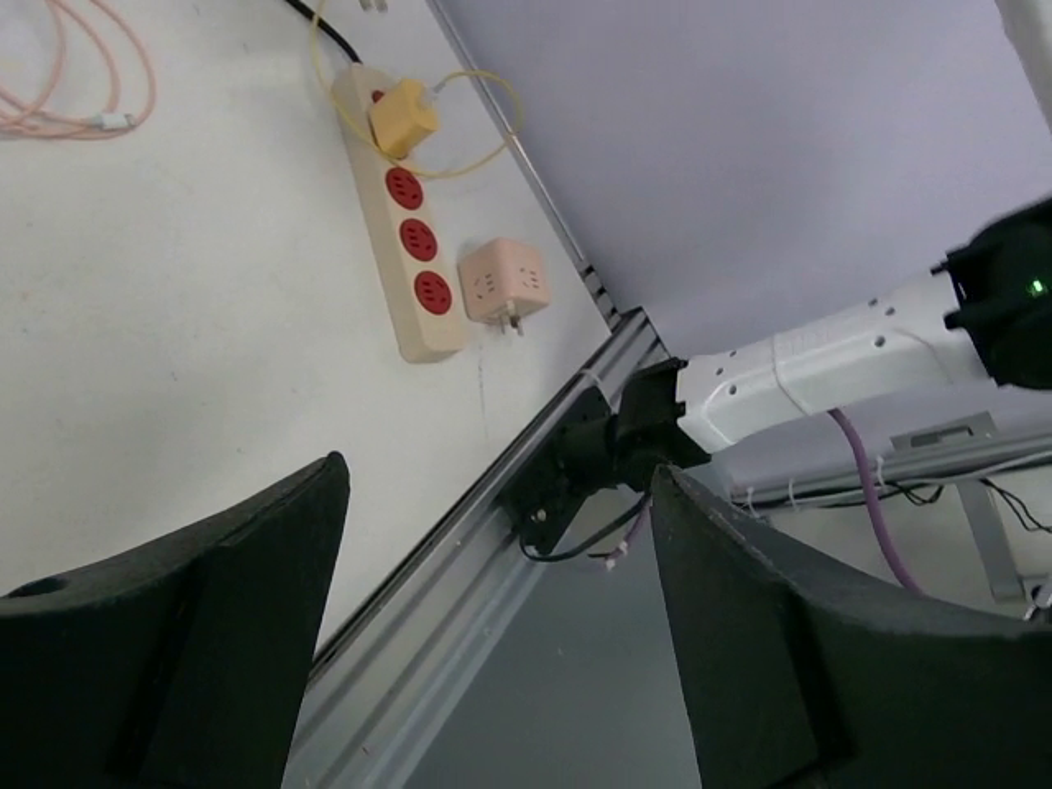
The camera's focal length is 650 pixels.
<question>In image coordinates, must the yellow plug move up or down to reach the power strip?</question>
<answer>down</answer>
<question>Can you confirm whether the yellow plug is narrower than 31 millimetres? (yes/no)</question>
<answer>no</answer>
